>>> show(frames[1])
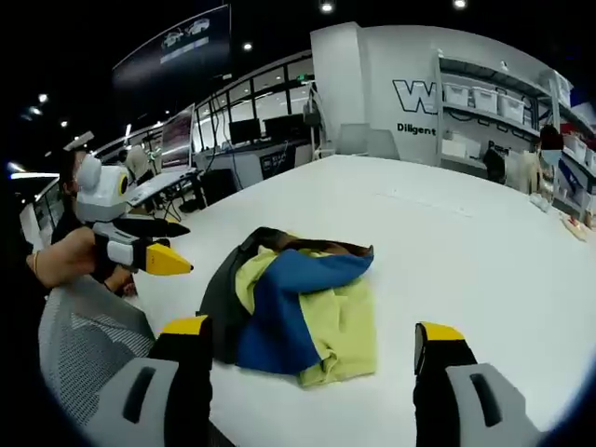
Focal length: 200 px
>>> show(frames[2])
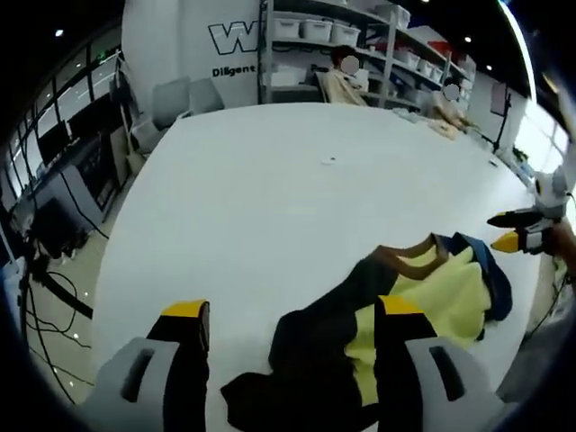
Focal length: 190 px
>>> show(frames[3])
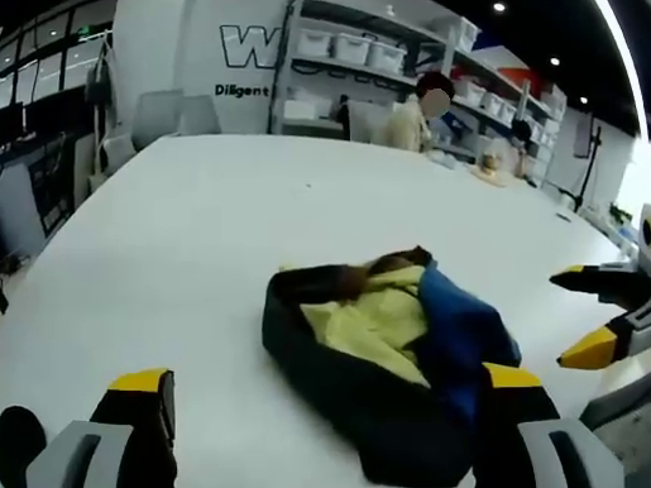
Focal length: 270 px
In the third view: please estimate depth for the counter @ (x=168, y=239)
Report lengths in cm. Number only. 31.8
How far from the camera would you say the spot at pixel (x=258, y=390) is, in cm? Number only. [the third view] 17.8
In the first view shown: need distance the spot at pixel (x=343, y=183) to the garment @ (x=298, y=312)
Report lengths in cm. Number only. 54.4
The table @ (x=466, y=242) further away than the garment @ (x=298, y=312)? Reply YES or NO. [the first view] YES
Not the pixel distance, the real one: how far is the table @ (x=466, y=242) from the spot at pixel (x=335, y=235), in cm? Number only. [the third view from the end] 27.8
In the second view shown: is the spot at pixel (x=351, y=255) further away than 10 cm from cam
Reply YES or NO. YES
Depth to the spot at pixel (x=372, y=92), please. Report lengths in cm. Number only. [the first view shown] 205.2
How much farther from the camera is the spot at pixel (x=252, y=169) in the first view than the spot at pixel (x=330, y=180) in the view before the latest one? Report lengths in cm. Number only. 176.9
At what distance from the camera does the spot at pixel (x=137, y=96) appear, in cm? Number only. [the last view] 157.2
